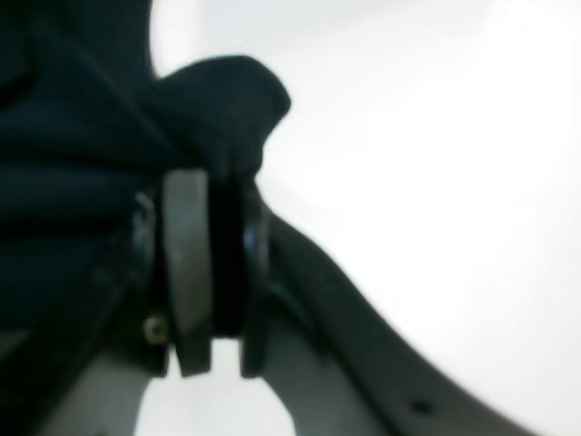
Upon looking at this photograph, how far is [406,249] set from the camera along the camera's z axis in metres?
0.222

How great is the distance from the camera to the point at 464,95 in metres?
0.245

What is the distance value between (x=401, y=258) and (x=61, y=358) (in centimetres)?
17.9

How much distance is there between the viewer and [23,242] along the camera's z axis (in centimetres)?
13.3

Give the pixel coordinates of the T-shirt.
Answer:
(217, 106)

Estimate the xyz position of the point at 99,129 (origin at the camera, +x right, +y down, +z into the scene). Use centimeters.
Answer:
(-5.5, -2.6, 13.4)

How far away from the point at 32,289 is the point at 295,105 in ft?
0.419

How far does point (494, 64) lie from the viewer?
0.256 metres

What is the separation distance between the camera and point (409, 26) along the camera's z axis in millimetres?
237

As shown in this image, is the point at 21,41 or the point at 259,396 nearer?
the point at 21,41

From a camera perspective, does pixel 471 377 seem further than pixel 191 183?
Yes

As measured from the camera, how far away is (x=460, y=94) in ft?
0.802

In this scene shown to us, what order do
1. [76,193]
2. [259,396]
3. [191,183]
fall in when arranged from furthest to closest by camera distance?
[259,396] > [76,193] > [191,183]

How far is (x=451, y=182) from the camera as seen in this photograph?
236 mm

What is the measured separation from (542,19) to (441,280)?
14.9 centimetres

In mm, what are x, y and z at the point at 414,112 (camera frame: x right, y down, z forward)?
(54, -48, 232)

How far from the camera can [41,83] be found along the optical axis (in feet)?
0.446

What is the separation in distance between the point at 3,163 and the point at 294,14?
0.448ft
